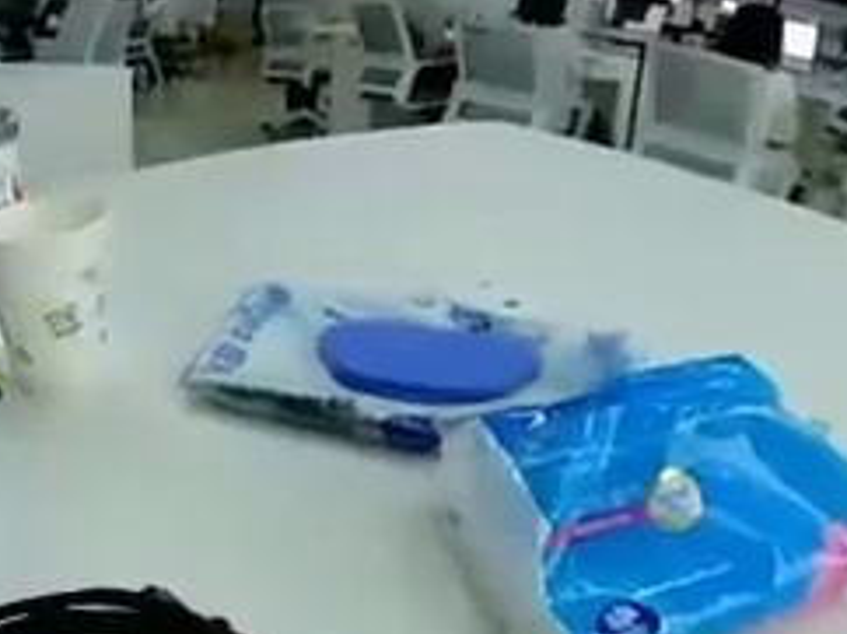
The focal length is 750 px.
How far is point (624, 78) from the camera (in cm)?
335.3
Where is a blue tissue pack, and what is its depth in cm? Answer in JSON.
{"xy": [656, 513], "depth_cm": 22.1}
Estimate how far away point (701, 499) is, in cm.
22.6
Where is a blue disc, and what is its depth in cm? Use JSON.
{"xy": [376, 355], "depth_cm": 36.0}
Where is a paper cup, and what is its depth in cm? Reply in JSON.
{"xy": [43, 250], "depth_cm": 29.1}
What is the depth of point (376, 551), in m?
0.266
